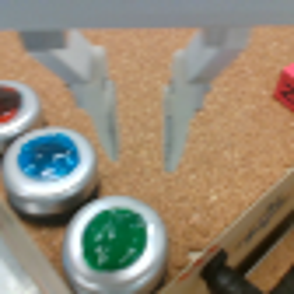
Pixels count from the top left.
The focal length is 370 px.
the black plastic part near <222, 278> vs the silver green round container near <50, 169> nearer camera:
the silver green round container
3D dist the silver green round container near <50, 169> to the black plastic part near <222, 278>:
17 centimeters
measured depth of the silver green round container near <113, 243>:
22 centimeters
